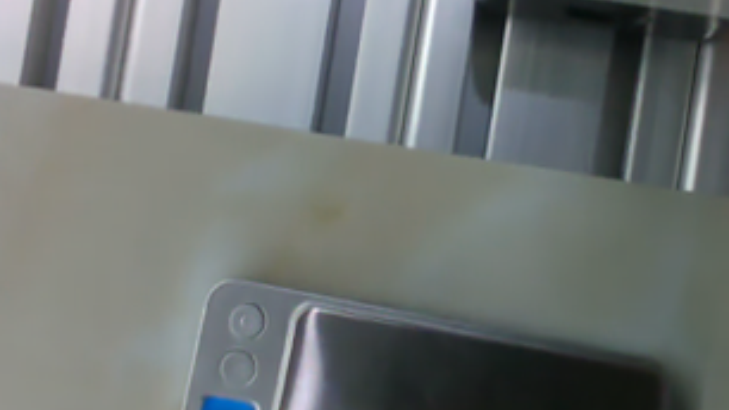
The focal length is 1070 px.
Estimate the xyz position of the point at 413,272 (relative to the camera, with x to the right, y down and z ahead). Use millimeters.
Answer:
(13, 19, 293)

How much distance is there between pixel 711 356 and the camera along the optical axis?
0.290 m

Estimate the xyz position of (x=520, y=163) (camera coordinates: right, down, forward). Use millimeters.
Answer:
(43, -12, 294)

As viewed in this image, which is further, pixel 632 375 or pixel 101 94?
pixel 101 94

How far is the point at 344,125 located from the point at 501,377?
81mm

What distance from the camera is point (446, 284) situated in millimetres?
292

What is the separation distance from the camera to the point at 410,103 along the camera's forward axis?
0.970 feet

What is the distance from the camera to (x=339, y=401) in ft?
0.916

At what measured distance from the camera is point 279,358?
11.10 inches

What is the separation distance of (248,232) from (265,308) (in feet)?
0.075

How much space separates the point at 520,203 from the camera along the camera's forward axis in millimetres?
292

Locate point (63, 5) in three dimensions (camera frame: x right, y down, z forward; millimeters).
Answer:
(-81, -54, 299)

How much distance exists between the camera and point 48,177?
11.66 inches

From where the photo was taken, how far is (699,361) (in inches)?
11.44

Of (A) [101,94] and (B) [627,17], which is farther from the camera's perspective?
(A) [101,94]

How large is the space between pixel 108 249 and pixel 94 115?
0.119ft

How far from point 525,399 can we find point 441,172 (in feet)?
0.212

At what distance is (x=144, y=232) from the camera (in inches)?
11.62

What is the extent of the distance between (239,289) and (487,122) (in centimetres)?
8.1

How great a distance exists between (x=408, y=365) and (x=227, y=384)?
4.7 centimetres
